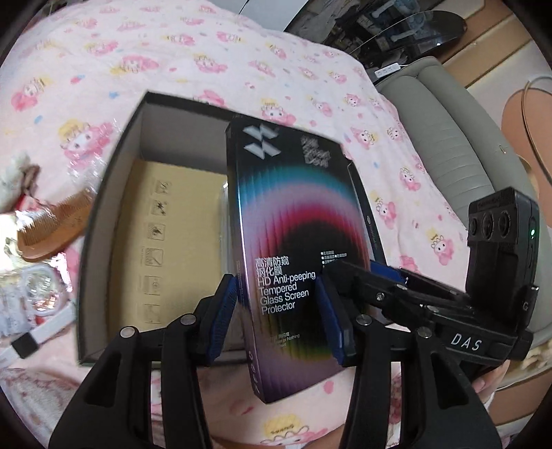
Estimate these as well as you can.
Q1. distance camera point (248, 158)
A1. 11.4cm

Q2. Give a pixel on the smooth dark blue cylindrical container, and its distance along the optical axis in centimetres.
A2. No smooth dark blue cylindrical container in this image

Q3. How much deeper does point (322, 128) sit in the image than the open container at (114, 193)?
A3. 32.0cm

